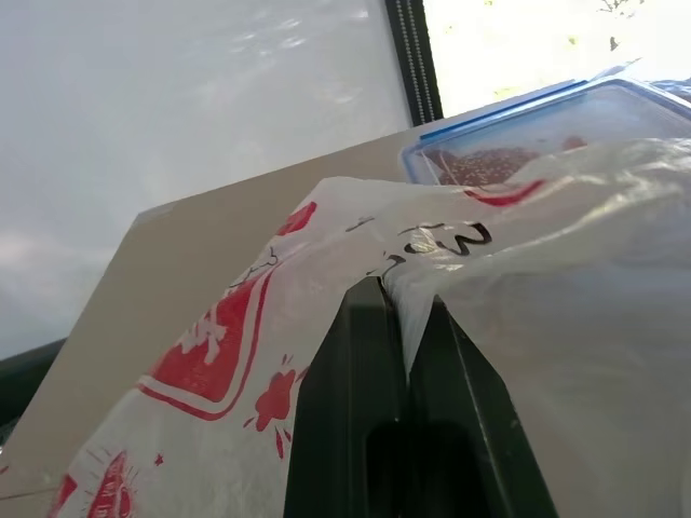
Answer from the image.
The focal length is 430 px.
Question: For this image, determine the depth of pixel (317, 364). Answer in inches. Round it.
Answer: 3

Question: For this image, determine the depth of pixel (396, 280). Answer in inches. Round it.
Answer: 3

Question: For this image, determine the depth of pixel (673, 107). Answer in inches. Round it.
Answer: 12

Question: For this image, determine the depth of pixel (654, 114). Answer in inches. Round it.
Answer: 12

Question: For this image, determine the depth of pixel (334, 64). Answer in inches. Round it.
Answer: 27

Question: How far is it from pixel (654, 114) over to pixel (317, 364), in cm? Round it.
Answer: 35

